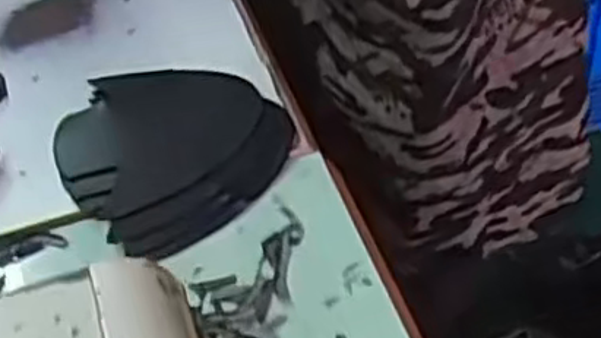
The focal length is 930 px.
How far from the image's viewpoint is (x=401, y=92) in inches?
37.17

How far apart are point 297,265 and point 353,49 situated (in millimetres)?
363

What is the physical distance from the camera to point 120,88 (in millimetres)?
814

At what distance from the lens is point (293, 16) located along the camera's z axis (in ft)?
3.262

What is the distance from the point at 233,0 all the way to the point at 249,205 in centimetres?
25.6

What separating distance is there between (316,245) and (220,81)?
0.201 meters

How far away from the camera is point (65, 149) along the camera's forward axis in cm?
74.9

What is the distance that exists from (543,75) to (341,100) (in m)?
0.218

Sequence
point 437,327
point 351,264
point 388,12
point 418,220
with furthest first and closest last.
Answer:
1. point 437,327
2. point 418,220
3. point 388,12
4. point 351,264

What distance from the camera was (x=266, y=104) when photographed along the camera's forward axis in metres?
0.787

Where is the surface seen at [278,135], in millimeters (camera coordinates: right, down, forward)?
(-18, -26, 752)

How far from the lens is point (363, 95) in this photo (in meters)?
0.981

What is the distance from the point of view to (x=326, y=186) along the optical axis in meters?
0.718

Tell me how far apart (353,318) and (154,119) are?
262mm

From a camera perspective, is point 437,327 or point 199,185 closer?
point 199,185

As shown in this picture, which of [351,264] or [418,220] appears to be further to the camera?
[418,220]

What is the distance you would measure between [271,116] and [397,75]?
206 millimetres

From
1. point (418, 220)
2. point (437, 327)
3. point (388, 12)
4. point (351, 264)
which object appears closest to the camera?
point (351, 264)

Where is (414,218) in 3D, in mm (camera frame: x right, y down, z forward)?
(128, 57, 1064)

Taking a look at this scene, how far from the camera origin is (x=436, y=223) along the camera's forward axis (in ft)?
3.571

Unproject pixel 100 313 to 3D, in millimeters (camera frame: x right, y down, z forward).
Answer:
(-104, 75, 473)

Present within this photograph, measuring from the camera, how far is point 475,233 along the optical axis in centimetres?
113.6

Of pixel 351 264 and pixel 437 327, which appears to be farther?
pixel 437 327
